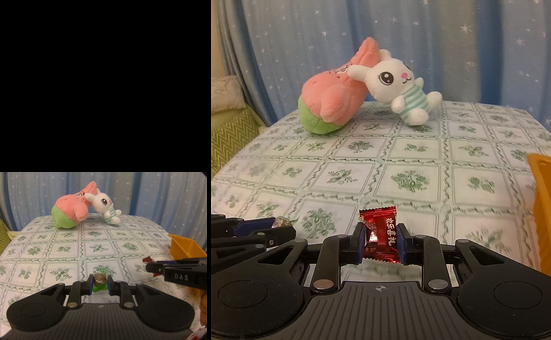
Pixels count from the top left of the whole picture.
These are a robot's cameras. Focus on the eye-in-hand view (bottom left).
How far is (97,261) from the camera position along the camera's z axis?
239mm

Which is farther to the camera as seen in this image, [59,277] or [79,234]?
[79,234]

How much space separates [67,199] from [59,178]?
1.497ft

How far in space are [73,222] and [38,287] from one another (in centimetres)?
25.1

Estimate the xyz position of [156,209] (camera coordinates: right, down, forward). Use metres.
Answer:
(0.462, -0.367, 0.641)

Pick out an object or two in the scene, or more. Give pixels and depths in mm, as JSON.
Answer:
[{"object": "green-wrapped candy", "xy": [100, 281], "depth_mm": 137}]

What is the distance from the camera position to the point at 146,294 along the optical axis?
0.230ft

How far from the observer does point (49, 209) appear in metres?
0.65

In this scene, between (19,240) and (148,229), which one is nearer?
(19,240)

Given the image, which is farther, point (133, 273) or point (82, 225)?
point (82, 225)

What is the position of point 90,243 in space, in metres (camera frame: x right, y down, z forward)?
(-0.031, -0.033, 0.299)

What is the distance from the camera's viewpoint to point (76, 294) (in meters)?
0.07

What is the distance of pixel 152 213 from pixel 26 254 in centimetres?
82.3

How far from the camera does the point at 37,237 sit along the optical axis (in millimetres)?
301

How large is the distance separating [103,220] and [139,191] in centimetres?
41.7

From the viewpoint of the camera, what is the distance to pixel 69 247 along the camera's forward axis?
27.1cm

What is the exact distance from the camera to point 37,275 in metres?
0.18

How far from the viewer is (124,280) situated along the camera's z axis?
20.4 cm
